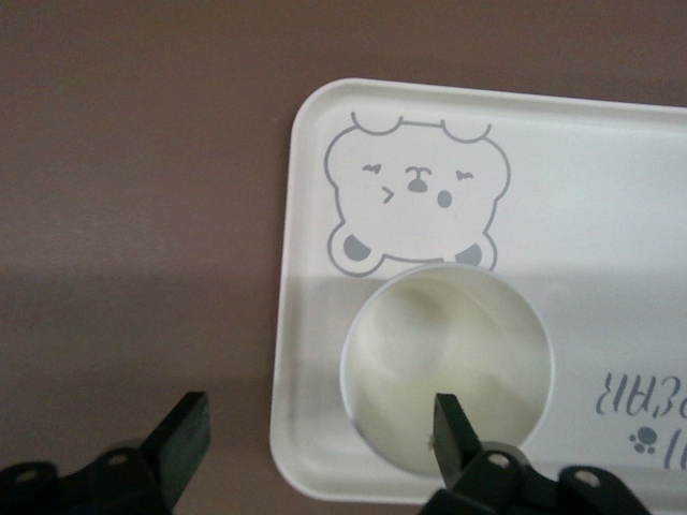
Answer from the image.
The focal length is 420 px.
What depth would a depth sensor at the camera report for the surface at (341, 62)?
[A] 47.0 cm
[B] 23.2 cm
B
What depth would a depth sensor at the camera report for the surface at (400, 229)?
[A] 37.8 cm
[B] 22.9 cm
B
What depth would a depth sensor at the camera report for the surface at (652, 398)?
[A] 23.3 cm
[B] 11.8 cm
A
